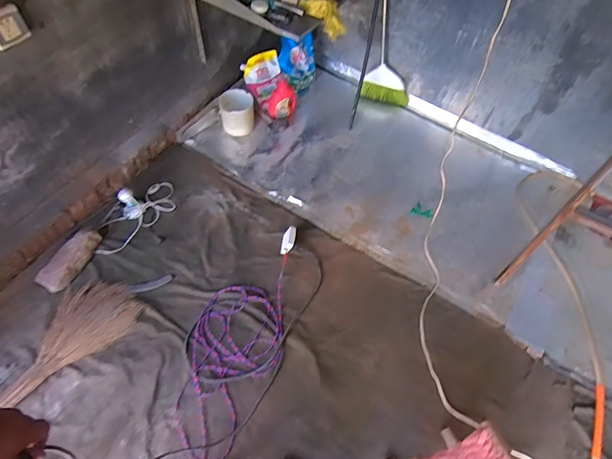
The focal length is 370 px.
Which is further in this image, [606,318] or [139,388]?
[606,318]

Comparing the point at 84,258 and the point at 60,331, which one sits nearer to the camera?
the point at 60,331

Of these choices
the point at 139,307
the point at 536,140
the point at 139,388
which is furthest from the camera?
the point at 536,140

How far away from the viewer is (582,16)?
137.9 cm

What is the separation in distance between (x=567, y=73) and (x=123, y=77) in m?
1.737

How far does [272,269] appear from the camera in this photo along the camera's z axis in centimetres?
143.1

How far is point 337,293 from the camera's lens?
1.401 m

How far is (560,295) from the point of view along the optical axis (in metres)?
1.464

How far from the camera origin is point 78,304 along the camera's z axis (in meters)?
1.307

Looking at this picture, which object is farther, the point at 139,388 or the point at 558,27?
the point at 558,27

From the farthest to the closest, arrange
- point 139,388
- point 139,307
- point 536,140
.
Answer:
point 536,140, point 139,307, point 139,388

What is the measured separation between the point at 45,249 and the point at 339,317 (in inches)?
43.82

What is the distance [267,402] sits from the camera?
1.199 meters

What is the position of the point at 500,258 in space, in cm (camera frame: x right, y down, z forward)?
(79.9, 11.8, 150.9)

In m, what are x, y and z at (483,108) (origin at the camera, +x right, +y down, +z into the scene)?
(0.869, -0.592, 1.800)

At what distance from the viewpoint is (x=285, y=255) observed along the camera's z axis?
146.7 cm

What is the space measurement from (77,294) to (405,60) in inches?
69.27

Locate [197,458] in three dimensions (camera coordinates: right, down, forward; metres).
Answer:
(-0.315, 0.668, 1.090)

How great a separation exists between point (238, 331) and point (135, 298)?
0.393m

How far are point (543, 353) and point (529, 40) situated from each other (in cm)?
124.6

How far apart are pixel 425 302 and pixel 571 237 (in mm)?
804

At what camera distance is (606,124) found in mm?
1565

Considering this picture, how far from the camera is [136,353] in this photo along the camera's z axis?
1254 millimetres
